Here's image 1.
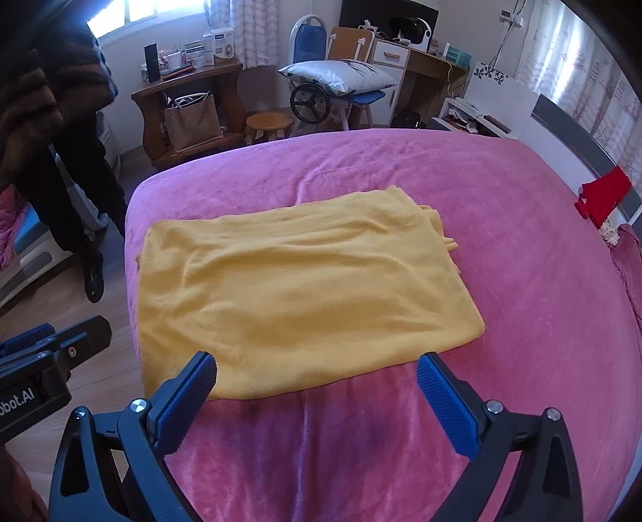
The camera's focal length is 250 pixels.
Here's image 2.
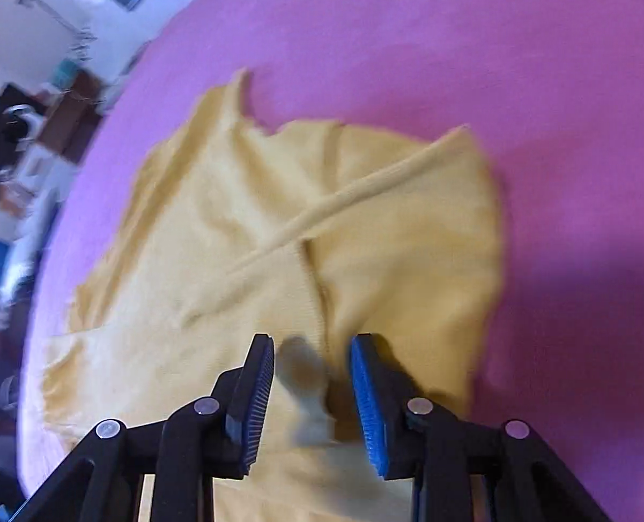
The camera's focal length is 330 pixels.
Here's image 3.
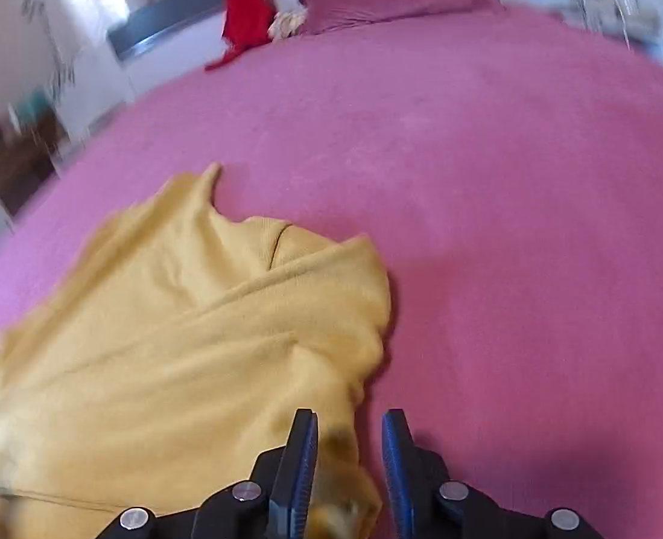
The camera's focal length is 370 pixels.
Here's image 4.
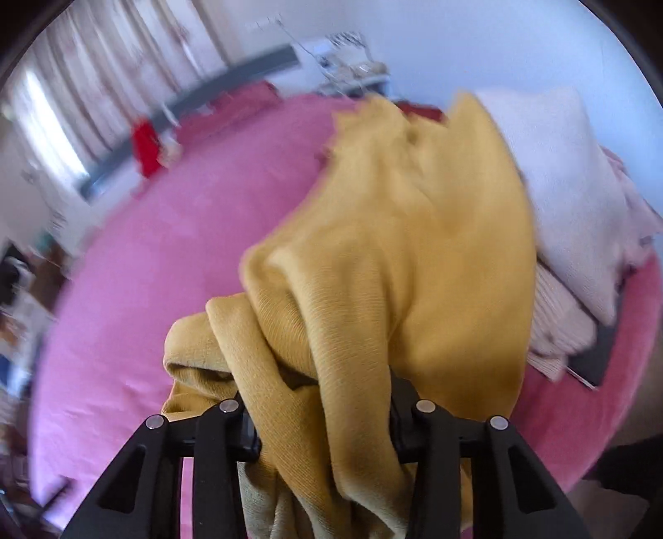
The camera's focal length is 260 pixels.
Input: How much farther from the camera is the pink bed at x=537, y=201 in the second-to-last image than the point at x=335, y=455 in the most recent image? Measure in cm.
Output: 17.2 cm
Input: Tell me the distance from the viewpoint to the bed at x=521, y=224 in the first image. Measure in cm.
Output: approx. 41.9 cm
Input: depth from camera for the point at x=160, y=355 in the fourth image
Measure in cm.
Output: approx. 28.0 cm
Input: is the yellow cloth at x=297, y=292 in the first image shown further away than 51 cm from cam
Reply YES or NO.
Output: NO
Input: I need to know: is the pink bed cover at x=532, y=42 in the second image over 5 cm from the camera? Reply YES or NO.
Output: YES
